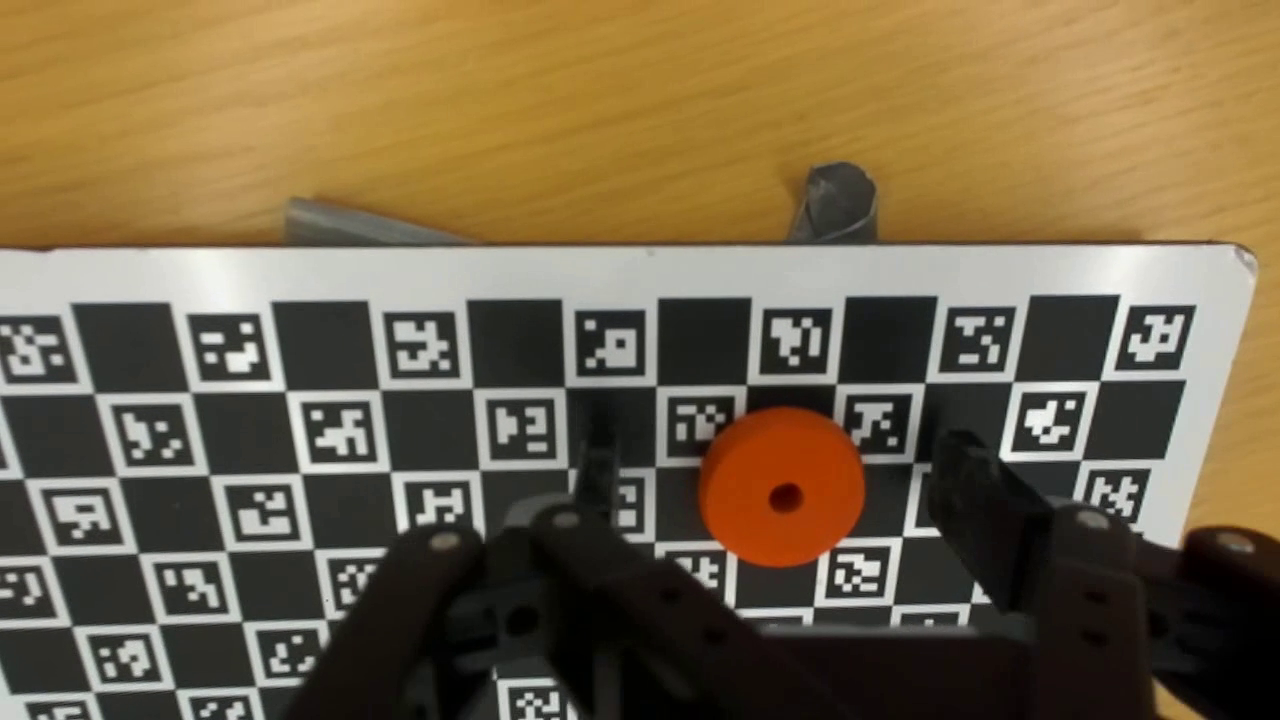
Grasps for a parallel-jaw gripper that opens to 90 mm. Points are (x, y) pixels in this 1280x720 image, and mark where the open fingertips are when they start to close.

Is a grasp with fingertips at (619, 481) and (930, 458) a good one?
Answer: Yes

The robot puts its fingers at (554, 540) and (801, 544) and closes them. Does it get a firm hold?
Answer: No

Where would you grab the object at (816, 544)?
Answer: [[658, 526], [899, 428]]

